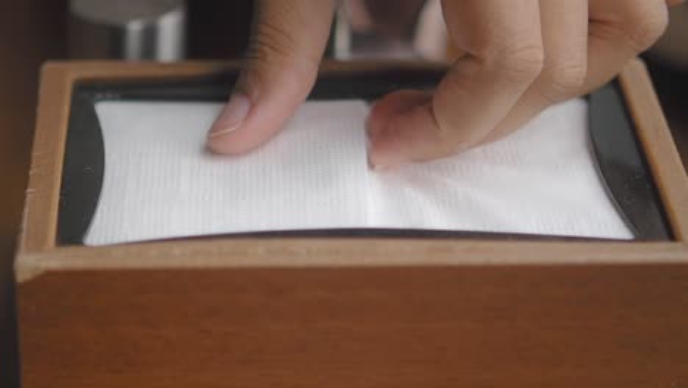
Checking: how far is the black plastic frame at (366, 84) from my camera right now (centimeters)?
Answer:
43.3
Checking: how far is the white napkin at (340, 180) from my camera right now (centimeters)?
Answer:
39.1
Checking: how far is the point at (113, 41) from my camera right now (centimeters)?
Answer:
50.6
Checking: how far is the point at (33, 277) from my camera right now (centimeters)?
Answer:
34.9
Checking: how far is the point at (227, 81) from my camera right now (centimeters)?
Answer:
42.8
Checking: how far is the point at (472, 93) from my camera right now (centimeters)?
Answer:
39.6
